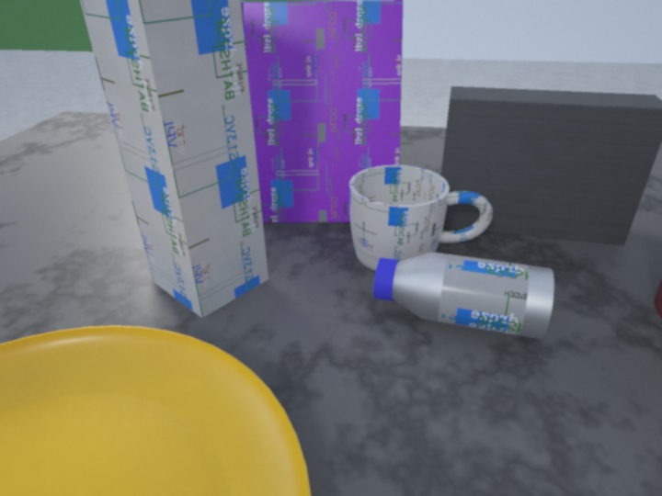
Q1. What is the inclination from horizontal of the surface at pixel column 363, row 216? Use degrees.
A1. 89

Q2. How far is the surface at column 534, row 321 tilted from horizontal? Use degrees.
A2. 84

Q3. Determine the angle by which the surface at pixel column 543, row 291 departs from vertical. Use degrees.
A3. 54

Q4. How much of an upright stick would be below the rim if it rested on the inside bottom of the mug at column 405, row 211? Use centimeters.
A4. 6.2

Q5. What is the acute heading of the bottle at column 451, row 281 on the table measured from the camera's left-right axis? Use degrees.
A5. 16

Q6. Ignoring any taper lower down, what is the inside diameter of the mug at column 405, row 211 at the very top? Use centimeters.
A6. 7.3

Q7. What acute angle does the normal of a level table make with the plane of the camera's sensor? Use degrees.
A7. 32

